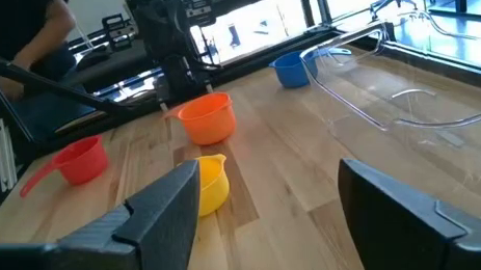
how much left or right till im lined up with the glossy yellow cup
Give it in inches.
1.5 in left
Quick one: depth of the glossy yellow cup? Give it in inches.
14.5 in
